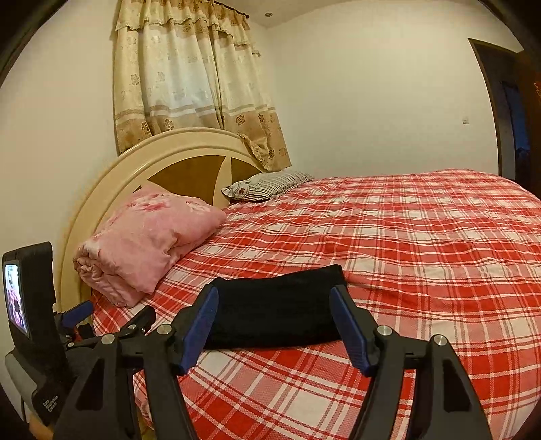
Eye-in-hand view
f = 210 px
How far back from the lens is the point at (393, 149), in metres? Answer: 1.690 metres
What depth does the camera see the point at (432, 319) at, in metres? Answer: 0.241 metres
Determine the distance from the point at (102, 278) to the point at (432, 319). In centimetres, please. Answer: 80.7 centimetres
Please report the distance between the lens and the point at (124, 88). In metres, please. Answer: 0.678 metres
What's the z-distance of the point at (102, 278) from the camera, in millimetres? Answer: 462 millimetres
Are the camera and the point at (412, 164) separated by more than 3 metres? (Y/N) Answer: N
